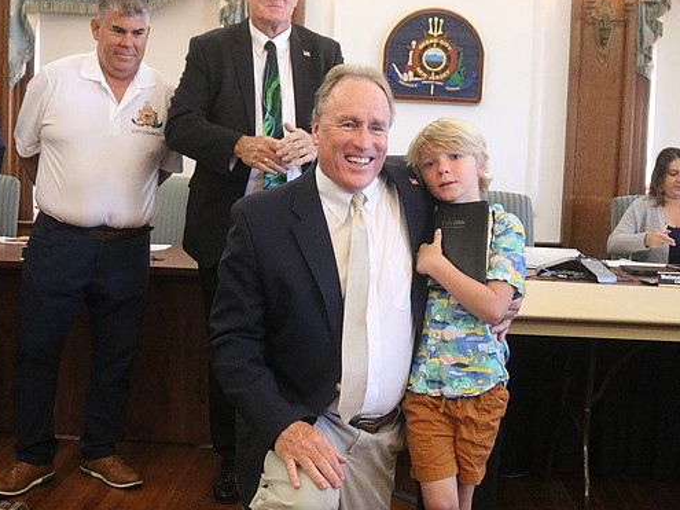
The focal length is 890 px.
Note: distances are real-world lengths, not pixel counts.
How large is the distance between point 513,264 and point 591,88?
3.43 metres

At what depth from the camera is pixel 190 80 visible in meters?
2.69

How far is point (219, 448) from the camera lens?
2777 millimetres

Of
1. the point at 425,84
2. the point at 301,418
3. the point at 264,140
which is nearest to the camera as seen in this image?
the point at 301,418

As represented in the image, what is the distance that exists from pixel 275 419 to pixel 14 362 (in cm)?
184

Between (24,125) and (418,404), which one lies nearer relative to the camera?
(418,404)

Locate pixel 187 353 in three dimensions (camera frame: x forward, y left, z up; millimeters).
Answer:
(3203, 551, -358)

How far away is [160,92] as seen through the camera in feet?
9.23

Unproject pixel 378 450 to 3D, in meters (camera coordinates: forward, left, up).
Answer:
(2.02, -0.09, -0.44)

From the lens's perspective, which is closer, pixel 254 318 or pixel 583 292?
pixel 254 318

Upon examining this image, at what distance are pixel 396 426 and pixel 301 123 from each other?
1030mm

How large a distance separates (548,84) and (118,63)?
3.16m

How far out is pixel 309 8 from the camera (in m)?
5.24

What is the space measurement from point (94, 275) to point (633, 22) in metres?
3.61

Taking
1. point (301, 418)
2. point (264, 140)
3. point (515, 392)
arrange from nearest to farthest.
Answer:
point (301, 418), point (264, 140), point (515, 392)

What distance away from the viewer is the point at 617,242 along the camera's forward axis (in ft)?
13.3

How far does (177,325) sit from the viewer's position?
3195 millimetres

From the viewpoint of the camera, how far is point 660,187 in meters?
4.16

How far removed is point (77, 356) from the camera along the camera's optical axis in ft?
10.7

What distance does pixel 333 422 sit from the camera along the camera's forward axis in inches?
77.5

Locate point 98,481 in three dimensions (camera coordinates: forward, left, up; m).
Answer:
(2.89, 0.79, -0.74)

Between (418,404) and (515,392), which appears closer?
(418,404)

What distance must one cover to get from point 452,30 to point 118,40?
2.87m
